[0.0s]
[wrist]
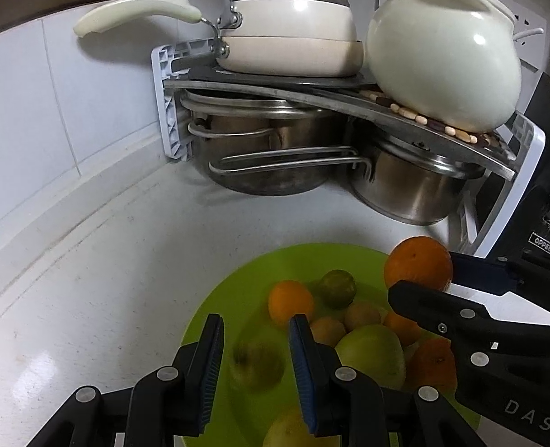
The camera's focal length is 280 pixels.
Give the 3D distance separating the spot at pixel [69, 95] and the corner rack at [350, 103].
11.0 inches

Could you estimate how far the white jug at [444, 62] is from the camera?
5.9 inches

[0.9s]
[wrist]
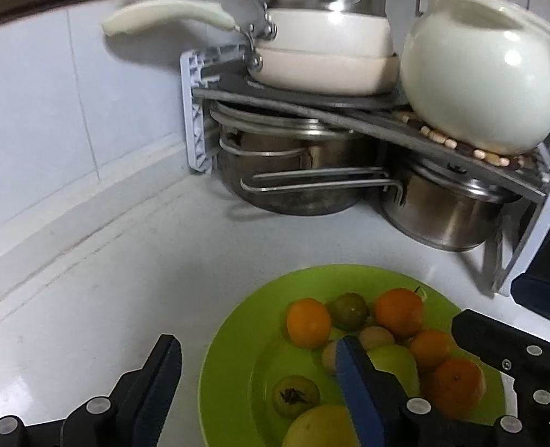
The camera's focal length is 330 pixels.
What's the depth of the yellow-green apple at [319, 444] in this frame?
5.3 inches

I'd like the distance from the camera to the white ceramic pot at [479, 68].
7.6 inches

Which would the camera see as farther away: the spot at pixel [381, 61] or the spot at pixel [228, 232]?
the spot at pixel [228, 232]

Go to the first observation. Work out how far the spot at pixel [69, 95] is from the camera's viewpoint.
8.4 inches

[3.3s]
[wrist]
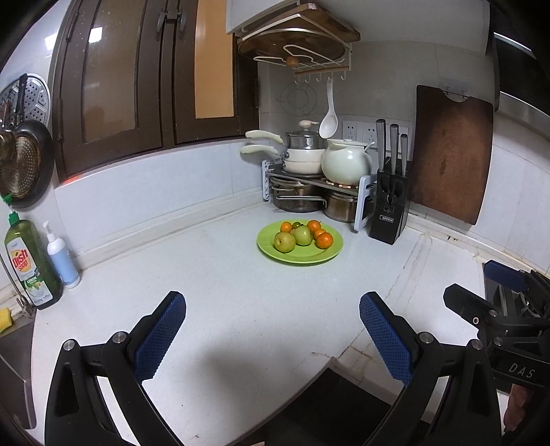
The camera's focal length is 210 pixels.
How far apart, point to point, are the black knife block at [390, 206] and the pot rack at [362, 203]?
3.1 inches

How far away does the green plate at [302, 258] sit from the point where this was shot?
18.3 inches

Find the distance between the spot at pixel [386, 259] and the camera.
18.5 inches

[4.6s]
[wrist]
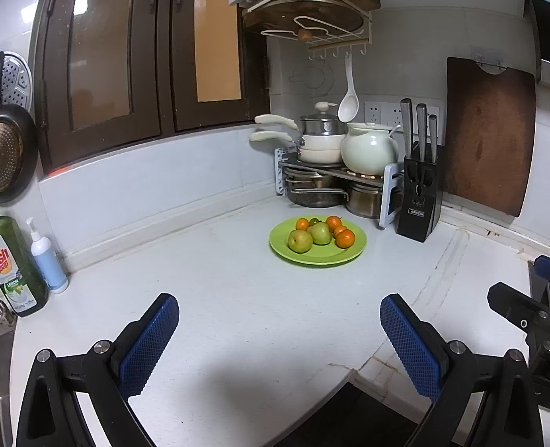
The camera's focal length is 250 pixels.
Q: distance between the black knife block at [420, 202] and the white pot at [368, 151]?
6.9 inches

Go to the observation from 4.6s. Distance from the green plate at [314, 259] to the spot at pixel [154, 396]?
14.7 inches

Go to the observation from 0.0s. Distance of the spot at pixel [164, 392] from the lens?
2.4 inches

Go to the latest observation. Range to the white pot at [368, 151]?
21.3 inches

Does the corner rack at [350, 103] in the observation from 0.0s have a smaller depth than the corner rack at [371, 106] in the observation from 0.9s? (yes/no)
yes

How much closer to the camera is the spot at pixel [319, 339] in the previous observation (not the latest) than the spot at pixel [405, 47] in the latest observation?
8.1 inches

